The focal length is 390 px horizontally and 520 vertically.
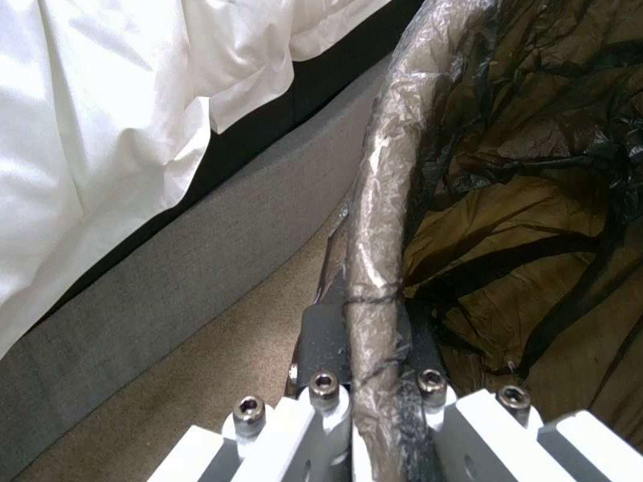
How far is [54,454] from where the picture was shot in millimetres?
513

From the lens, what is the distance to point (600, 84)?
17.9 centimetres

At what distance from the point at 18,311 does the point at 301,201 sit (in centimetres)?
50.9

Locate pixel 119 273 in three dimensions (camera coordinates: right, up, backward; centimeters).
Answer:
(-26.5, -3.2, -51.6)

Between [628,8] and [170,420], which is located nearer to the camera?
[628,8]

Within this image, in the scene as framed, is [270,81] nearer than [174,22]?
No

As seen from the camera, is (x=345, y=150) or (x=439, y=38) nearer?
(x=439, y=38)

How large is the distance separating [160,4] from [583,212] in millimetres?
371

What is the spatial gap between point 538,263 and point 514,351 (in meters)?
0.044

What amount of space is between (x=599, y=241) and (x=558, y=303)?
0.114 feet

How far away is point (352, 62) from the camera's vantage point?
0.826 m

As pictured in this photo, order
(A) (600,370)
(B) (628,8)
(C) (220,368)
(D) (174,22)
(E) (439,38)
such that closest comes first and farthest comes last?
(E) (439,38), (B) (628,8), (A) (600,370), (D) (174,22), (C) (220,368)

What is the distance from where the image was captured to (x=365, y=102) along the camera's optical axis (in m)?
0.901

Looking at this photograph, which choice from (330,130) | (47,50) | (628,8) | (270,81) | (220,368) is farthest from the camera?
(330,130)

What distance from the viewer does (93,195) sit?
355 millimetres

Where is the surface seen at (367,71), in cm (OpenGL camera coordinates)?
(10.4, 28.7, -90.0)

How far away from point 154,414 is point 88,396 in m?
0.089

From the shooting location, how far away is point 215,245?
631 mm

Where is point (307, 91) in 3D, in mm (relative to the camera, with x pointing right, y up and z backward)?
(-26, 203, -721)

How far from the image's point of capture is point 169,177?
1.262ft

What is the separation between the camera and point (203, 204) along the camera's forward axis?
591 mm

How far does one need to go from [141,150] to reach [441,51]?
12.22 inches

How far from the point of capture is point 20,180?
0.303m
